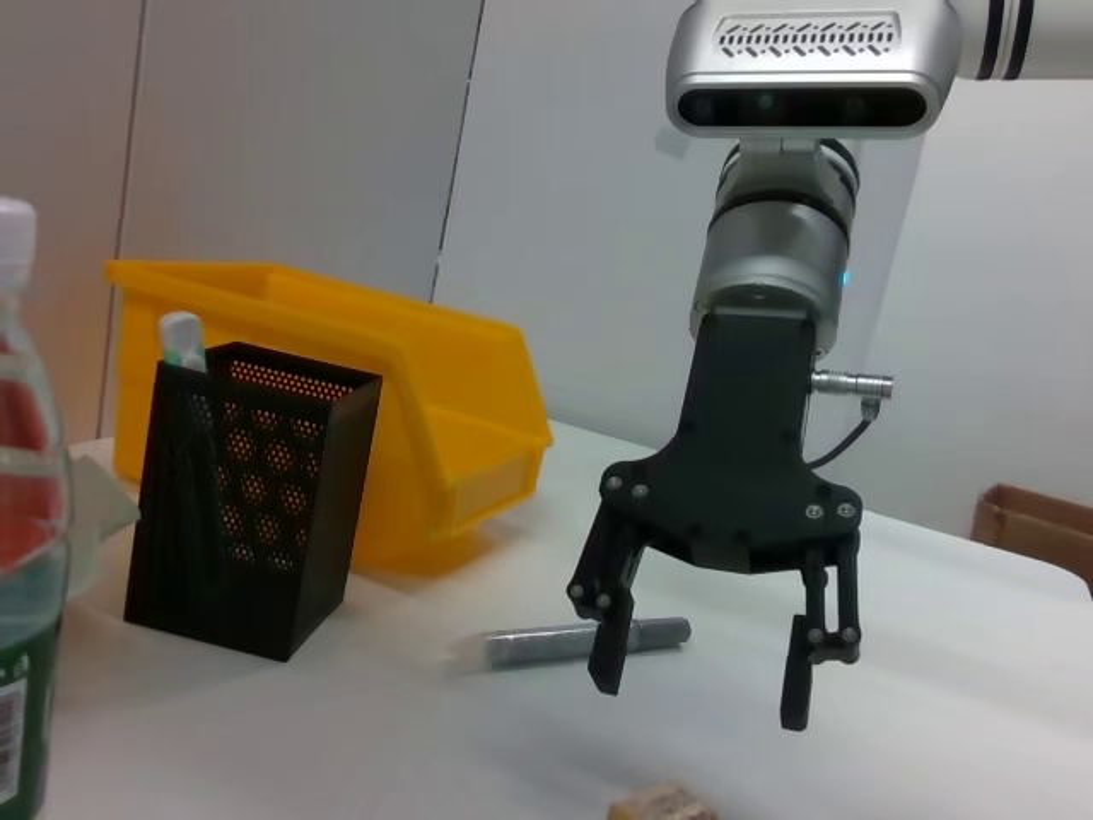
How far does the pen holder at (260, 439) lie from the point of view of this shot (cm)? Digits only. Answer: 40.9
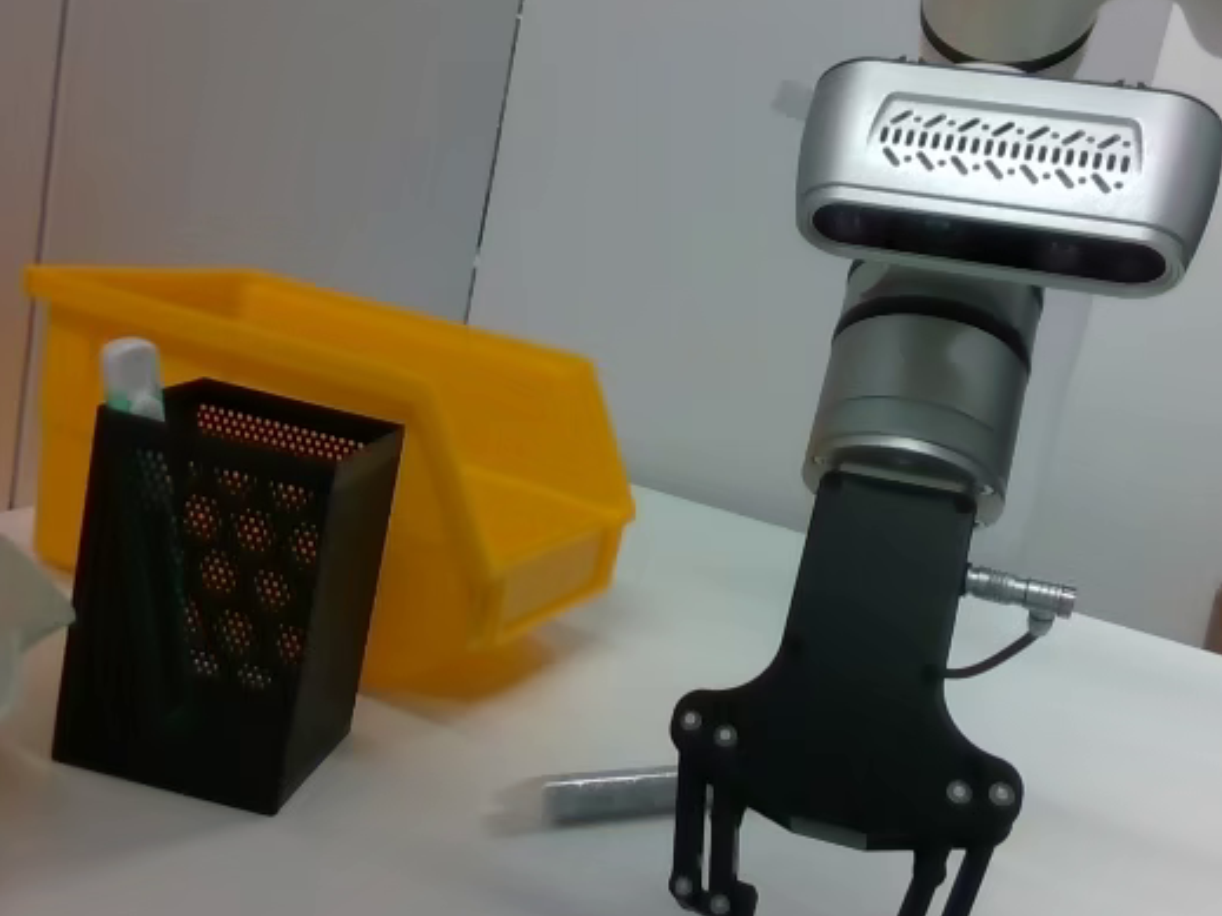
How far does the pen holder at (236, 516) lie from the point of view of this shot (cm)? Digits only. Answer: 41.2
